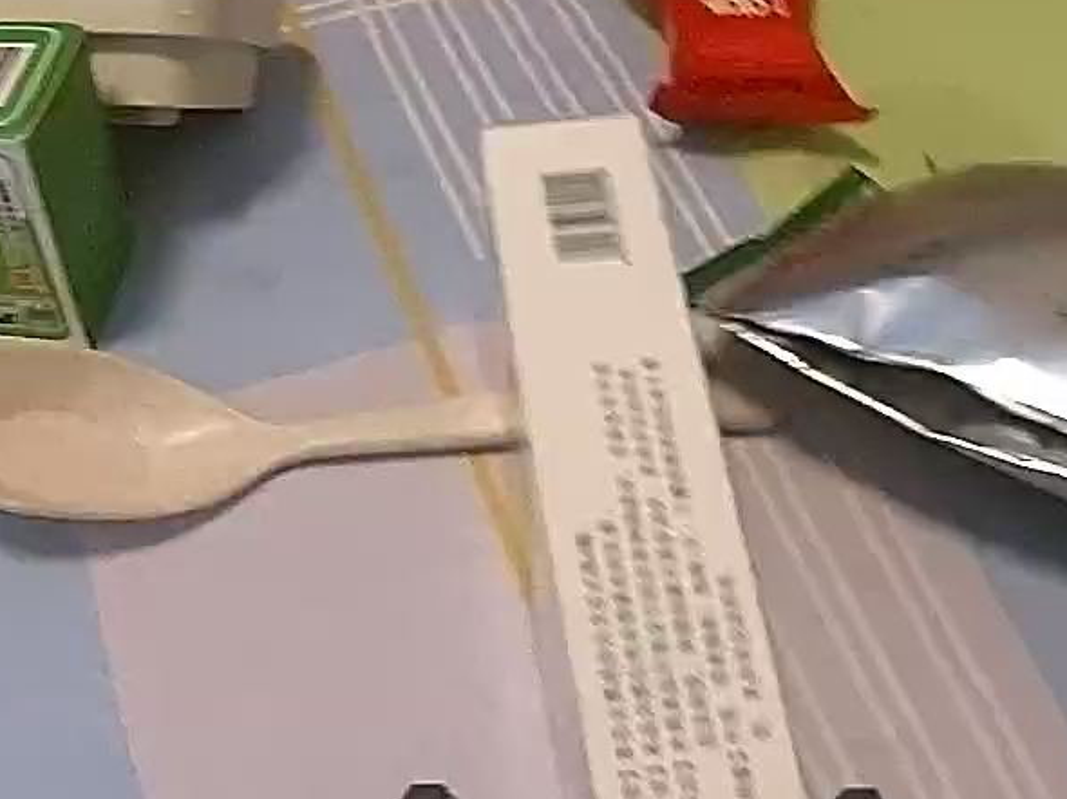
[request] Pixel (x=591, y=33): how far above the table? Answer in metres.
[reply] Its height is 0.000 meters.
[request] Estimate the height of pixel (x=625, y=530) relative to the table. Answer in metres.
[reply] Its height is 0.041 meters.
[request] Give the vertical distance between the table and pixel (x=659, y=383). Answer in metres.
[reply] It's 0.044 meters up.
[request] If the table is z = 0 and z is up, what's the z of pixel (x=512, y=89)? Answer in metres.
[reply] Its height is 0.000 meters.
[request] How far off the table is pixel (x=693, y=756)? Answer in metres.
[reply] It's 0.038 meters up.
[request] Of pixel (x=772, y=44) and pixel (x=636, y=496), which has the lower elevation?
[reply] It's pixel (x=772, y=44).
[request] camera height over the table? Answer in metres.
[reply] It's 0.199 meters up.
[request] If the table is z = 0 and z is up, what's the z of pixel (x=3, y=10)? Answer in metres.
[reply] Its height is 0.050 meters.
